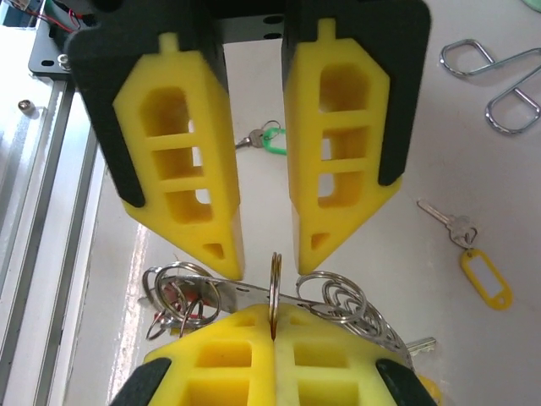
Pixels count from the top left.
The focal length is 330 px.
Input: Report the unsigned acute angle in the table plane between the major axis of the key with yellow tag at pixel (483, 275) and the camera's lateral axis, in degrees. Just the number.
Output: 60
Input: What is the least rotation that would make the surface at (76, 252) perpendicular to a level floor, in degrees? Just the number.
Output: 90
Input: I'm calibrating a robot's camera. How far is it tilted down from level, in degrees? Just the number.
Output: 73
